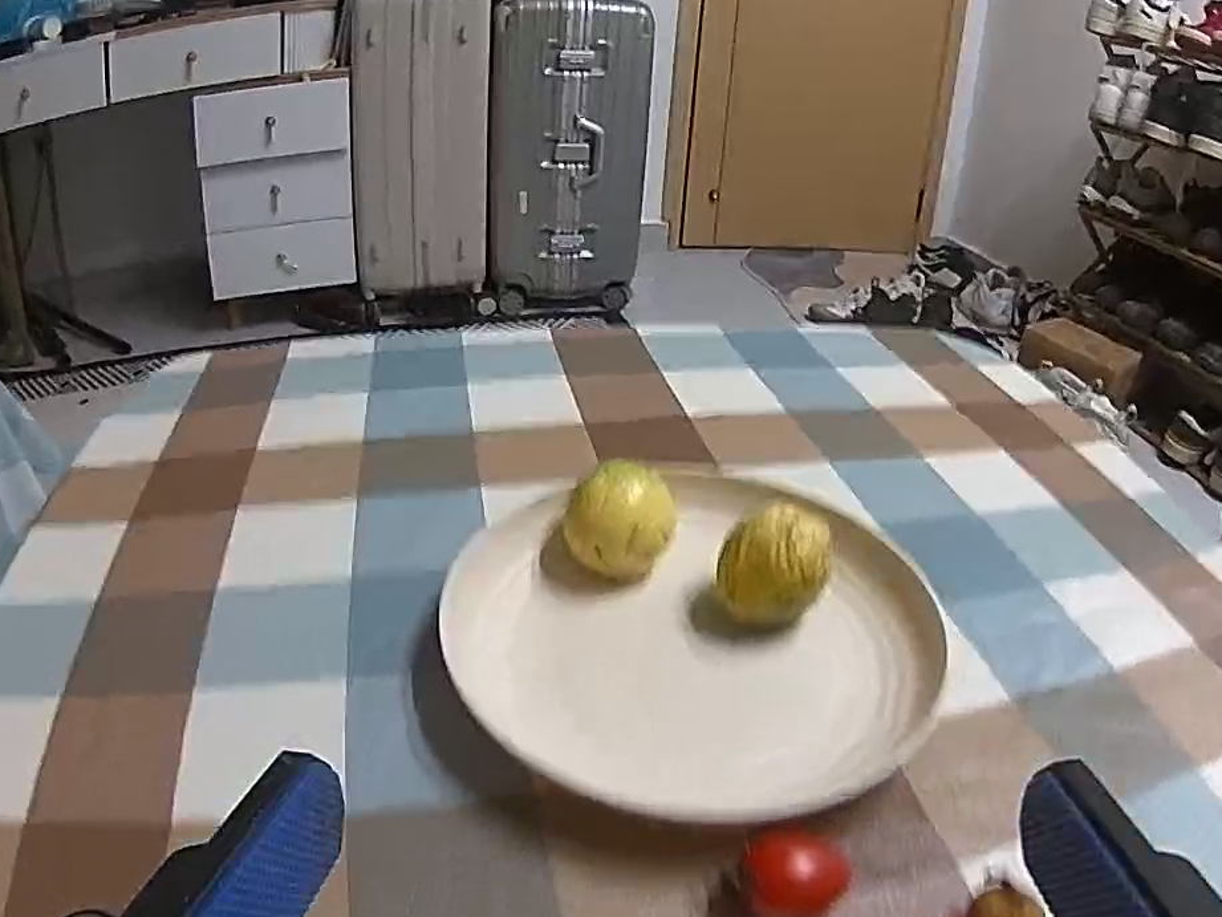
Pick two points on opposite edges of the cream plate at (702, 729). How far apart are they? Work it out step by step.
True size ≈ 22.4 cm
Edge pixels: (439, 599), (942, 695)
Apparent size = sqrt((942 - 439)^2 + (695 - 599)^2) = 512 px
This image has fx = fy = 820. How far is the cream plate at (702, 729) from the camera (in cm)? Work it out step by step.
Distance from the camera = focal length * true size / apparent size = 820 * 22.4 / 512 = 35.9 cm
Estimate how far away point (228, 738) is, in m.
0.30
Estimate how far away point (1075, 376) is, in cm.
179.2
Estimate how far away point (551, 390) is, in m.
0.59
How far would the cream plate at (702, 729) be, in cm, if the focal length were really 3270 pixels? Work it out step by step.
Distance from the camera = focal length * true size / apparent size = 3270 * 22.4 / 512 = 143.1 cm
